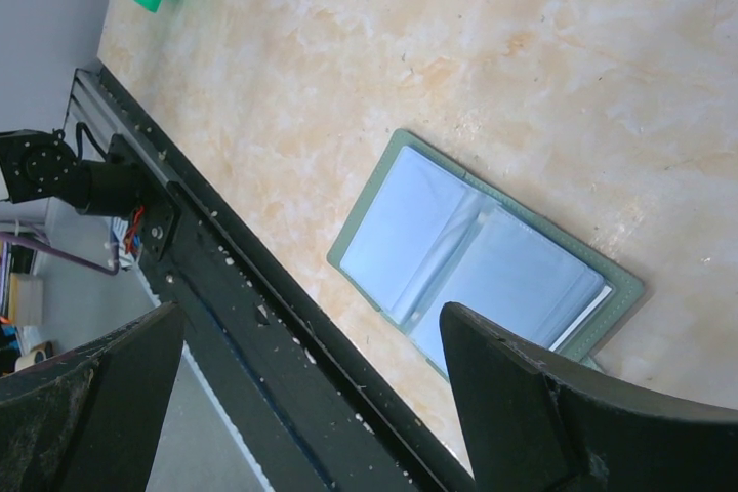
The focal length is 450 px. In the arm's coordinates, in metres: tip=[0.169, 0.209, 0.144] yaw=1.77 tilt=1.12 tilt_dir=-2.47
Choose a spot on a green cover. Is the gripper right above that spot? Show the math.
Green cover: at (625, 284)
Going straight down, the gripper lands at: (477, 296)
Error right in the picture ≈ 0.071 m
Error up in the picture ≈ 0.008 m
Picture right, in the arm's axes = (cos(yaw), sin(yaw)) = (cos(1.77), sin(1.77)) = (-0.198, 0.980)
Picture up, in the arm's axes = (-sin(yaw), cos(yaw)) = (-0.980, -0.198)
Move = error right * picture right + error up * picture up = 0.071 * (-0.198, 0.980) + 0.008 * (-0.980, -0.198) = (-0.022, 0.068) m
New position = tip + move = (0.169, 0.209) + (-0.022, 0.068) = (0.147, 0.277) m
Distance to move = sqrt((-0.022)^2 + 0.068^2) = 0.071 m
Lined up (within 0.02 m)? 0.071 >= 0.02, so no
